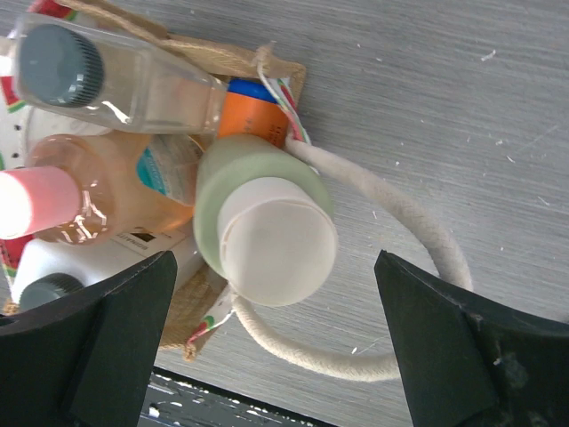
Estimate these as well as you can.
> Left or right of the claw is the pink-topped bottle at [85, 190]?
left
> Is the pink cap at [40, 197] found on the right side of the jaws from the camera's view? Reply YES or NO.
NO
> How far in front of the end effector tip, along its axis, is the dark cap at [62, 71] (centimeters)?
7
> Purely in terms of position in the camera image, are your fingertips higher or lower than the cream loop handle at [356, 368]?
higher
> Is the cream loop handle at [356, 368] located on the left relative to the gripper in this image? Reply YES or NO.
NO
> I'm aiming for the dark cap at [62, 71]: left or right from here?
left
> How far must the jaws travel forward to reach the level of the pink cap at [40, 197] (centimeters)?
2
